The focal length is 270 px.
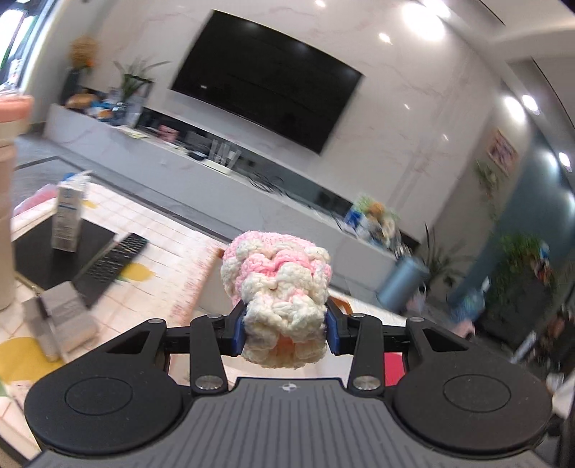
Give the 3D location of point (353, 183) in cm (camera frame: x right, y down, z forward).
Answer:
(47.4, -41.6, 191.5)

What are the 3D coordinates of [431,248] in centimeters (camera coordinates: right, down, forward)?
(124.6, 6.5, 212.8)

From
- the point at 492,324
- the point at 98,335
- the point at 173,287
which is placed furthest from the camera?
the point at 492,324

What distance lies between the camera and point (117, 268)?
344 millimetres

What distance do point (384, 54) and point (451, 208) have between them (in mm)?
1383

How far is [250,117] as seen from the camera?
163.1 centimetres

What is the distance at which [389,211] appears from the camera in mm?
1988

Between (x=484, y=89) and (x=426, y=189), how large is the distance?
1138mm

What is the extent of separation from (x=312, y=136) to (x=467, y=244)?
1754 mm

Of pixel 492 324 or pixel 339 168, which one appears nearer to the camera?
pixel 339 168

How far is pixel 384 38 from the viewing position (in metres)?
1.489

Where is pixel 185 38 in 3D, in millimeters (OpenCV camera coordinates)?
(-748, -1467, 1445)

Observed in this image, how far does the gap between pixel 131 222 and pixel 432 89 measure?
2.162 meters

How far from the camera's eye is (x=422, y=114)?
5.629ft

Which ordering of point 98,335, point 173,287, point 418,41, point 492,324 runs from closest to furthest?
point 98,335
point 173,287
point 418,41
point 492,324

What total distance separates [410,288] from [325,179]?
3.228ft

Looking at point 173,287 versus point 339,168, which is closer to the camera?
point 173,287

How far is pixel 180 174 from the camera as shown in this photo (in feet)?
5.296

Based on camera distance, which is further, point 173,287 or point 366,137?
point 366,137

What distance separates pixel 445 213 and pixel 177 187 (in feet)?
6.930

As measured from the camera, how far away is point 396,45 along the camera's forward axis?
4.943 feet

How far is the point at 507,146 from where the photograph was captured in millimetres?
1812

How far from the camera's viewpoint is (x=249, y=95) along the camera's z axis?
1569 mm
